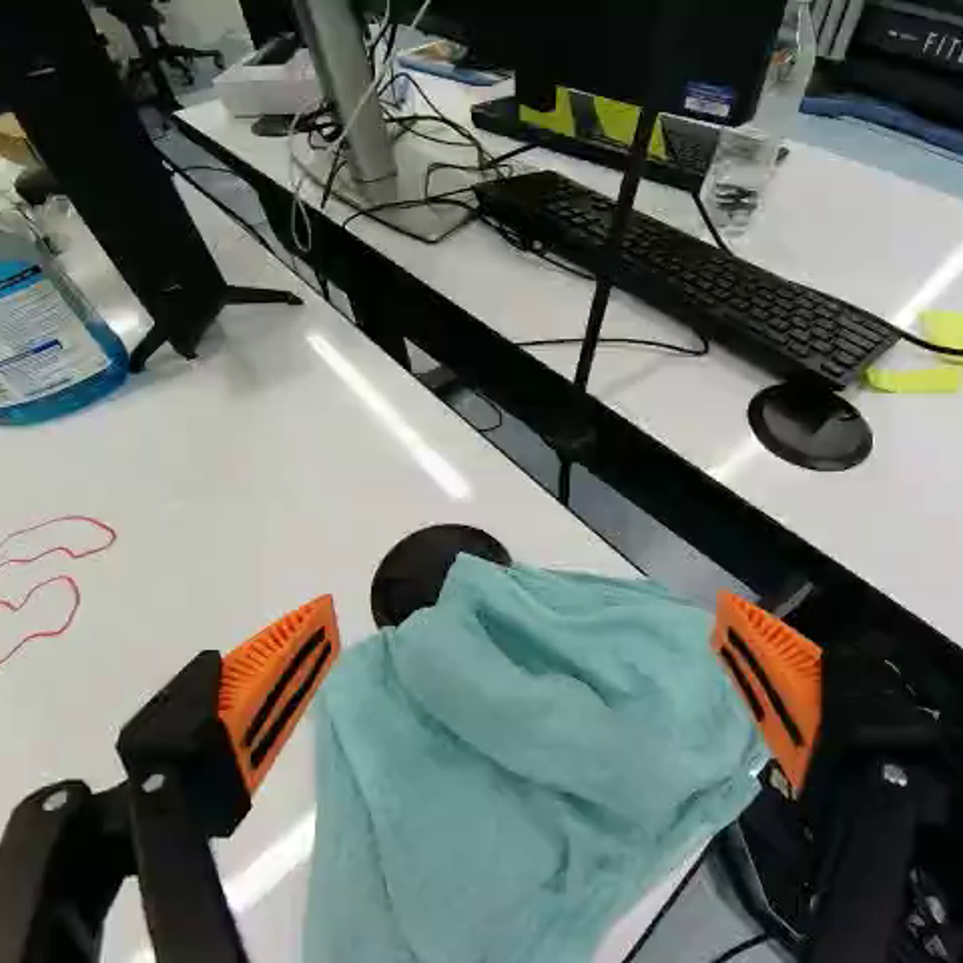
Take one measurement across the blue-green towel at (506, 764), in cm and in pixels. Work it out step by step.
Actual size ≈ 20.9 cm
Opposite edges: (318, 755), (753, 778)
Apparent size = √((753 − 318)² + (778 − 755)²) = 436 px
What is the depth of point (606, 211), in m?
0.523
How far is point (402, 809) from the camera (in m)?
0.203
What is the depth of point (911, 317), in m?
0.440
